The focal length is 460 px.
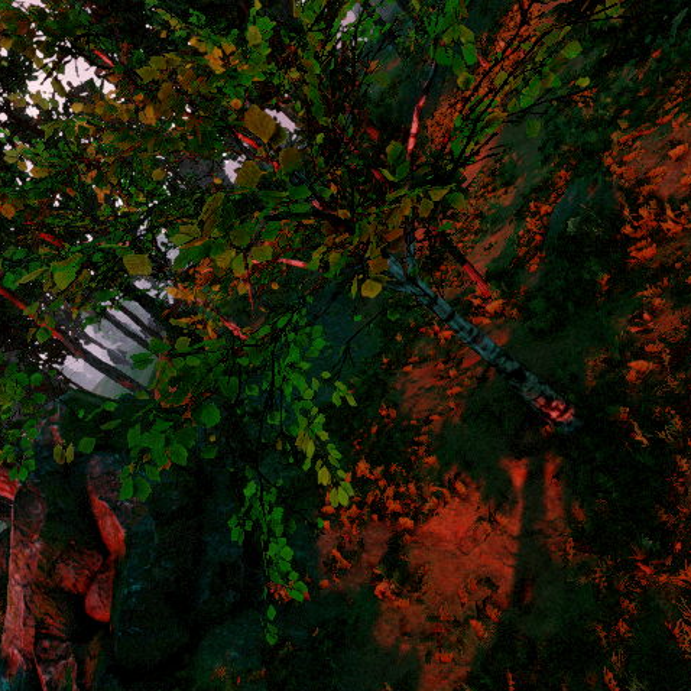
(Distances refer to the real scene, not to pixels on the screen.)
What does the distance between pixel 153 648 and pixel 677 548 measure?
7.44m

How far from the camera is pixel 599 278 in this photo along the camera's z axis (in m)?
7.51

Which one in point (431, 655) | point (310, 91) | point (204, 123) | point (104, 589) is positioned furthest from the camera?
point (104, 589)

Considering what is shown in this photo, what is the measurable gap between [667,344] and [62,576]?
1040cm

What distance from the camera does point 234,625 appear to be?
24.2 ft

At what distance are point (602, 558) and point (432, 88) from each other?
86.0 feet

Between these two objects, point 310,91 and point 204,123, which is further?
point 310,91

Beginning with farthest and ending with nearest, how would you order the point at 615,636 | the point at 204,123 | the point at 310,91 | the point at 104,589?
the point at 104,589 > the point at 615,636 > the point at 310,91 > the point at 204,123

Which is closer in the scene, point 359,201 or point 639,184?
point 359,201

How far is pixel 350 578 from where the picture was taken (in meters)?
7.57

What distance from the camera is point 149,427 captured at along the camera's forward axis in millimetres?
10943

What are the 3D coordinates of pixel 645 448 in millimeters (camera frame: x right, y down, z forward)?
(3340, 1173, 5334)

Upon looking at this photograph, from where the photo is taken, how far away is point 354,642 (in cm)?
680

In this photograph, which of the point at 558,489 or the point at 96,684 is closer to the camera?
the point at 558,489

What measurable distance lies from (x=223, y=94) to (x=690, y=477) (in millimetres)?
5279

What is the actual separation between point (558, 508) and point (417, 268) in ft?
11.8

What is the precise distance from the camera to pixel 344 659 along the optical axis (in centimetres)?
662

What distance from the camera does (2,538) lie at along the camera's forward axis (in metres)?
18.5

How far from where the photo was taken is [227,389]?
11.2ft

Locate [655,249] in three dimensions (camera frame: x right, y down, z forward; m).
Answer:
(4.44, -1.36, 7.04)

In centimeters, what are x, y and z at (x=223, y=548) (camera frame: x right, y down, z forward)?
(-228, 378, 827)

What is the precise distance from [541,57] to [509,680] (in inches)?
236

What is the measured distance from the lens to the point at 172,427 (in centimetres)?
339
